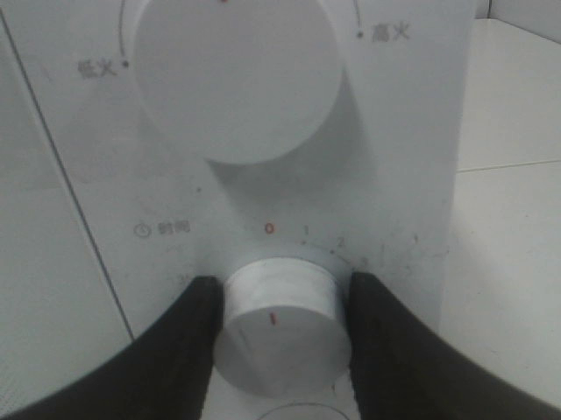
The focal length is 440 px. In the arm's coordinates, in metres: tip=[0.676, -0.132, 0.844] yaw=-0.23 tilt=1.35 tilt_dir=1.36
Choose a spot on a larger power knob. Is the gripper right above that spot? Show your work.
Larger power knob: pixel (236, 80)
Spot straight below the gripper: (281, 306)
Offset right in the image ~ -0.003 m
Offset up in the image ~ -0.009 m (as if seen from straight overhead; perspective puts the point's pixel above the landing spot)
Image right, in the arm's axes = (cos(yaw), sin(yaw)) = (cos(-0.23), sin(-0.23)) = (0.974, -0.228)
Image up, in the arm's axes = (-sin(yaw), cos(yaw)) = (0.228, 0.974)
Move = offset right * image right + offset up * image up = -0.003 * (0.974, -0.228) + (-0.009) * (0.228, 0.974) = (-0.005, -0.008) m
Goal = tip + move = (0.676, -0.132) + (-0.005, -0.008) = (0.671, -0.140) m
Length of the move = sqrt((-0.005)**2 + (-0.008)**2) = 0.009 m
Lined up (within 0.02 m)? 0.009 < 0.02, so yes
